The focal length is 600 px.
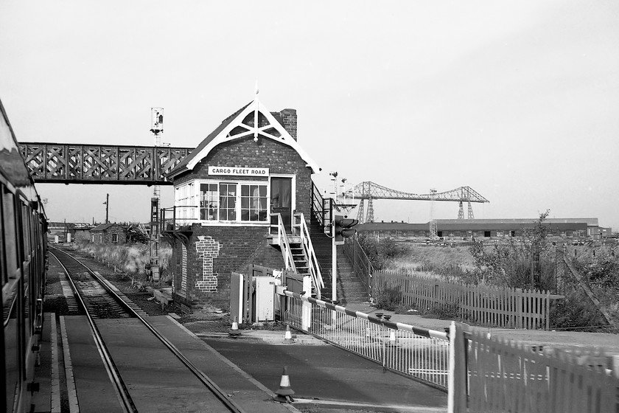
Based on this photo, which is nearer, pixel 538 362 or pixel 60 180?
pixel 538 362

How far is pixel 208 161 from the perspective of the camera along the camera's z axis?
20.1m

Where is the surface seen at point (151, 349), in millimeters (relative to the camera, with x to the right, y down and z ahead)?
(-3127, 2836, 11930)

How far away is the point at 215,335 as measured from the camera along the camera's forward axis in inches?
549

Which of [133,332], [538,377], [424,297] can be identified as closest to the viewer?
[538,377]

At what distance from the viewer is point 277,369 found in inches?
415

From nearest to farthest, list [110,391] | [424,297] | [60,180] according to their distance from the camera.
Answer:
1. [110,391]
2. [424,297]
3. [60,180]

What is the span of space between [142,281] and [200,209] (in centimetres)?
1377

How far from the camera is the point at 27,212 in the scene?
23.8ft

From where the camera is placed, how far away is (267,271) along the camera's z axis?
16.2 meters

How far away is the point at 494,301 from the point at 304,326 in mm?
5404

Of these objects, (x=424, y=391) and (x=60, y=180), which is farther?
(x=60, y=180)

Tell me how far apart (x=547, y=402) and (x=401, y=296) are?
14.5m

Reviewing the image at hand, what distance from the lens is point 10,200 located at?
4906 mm

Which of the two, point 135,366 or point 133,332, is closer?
point 135,366

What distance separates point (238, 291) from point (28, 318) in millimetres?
8654

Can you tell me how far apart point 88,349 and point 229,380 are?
14.1ft

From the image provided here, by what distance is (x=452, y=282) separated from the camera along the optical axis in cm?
1912

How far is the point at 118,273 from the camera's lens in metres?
40.4

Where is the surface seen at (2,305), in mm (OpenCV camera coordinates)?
(-1979, 639, 3889)

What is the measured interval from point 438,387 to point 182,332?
23.1ft

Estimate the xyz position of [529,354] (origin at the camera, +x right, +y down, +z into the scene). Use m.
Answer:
(1.98, 1.33, 5.42)

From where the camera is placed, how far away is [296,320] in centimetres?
1464
